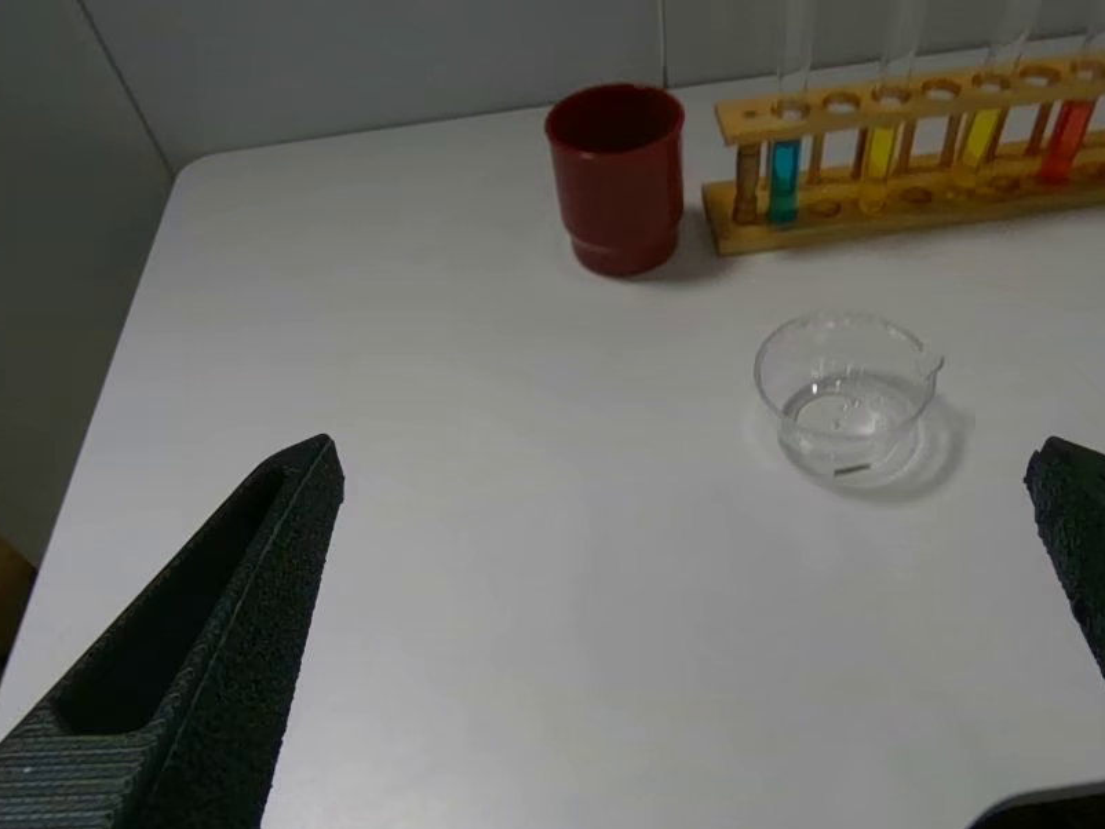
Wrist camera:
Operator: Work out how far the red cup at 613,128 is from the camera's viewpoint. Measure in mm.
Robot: 551
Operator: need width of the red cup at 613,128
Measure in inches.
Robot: 2.9
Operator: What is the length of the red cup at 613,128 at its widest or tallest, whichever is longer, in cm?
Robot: 11.3
